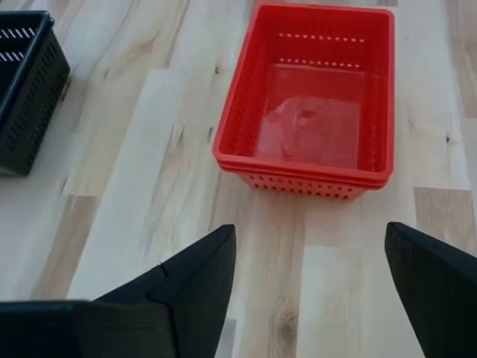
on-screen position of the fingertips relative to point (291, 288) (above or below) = above
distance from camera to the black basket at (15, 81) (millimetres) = 257
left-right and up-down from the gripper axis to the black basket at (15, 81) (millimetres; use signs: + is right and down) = [-224, -44]
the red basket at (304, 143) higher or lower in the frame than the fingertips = higher
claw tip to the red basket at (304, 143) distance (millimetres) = 185
